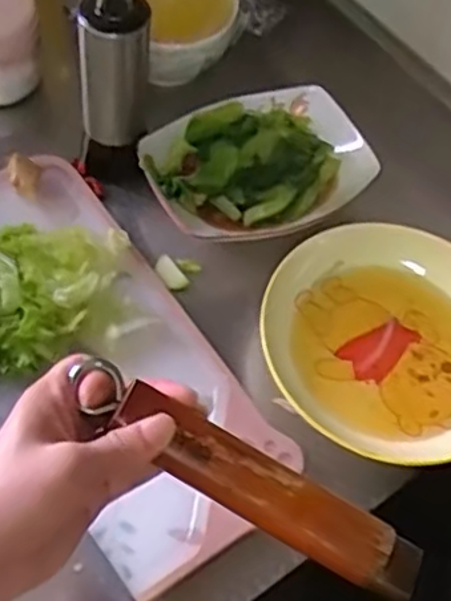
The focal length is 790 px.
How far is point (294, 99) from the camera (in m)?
0.636
